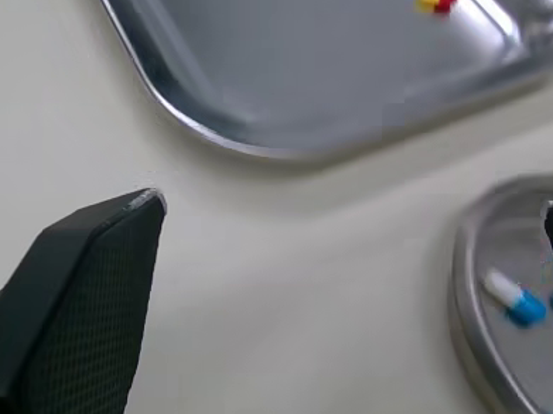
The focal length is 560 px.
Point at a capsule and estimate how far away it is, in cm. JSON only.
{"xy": [526, 311], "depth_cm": 17.5}
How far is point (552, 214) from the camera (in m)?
0.102
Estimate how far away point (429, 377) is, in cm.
16.6
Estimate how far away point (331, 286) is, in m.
0.177
